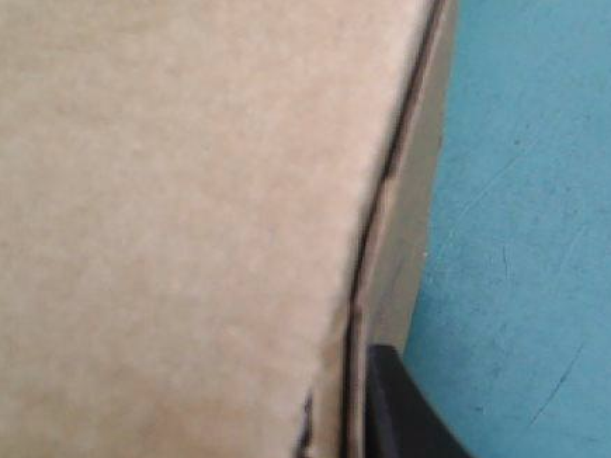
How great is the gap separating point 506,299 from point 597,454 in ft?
0.23

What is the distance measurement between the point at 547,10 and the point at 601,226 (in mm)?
110

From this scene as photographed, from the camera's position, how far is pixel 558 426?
0.28 m

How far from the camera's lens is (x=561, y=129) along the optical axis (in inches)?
12.26

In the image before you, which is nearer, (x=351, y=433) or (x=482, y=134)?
(x=351, y=433)

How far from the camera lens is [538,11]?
330 mm

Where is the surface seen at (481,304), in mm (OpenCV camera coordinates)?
(75, 32, 296)

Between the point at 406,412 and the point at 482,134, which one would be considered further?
the point at 482,134

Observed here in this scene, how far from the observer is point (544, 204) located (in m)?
0.30

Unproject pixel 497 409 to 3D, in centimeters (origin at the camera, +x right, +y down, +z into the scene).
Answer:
(7.9, 7.4, 28.3)

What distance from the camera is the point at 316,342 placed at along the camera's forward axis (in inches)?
3.12

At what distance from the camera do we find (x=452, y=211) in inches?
12.18

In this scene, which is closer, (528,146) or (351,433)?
(351,433)

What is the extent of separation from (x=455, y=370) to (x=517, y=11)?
0.17 metres

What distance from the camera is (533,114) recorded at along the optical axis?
31.6 cm

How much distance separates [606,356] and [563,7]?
0.17 m

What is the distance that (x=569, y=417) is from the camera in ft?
0.91

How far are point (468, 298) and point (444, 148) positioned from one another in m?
0.07

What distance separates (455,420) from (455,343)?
0.03m

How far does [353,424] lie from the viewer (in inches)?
3.43

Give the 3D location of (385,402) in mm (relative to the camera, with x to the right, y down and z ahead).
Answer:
(11, 24, 97)
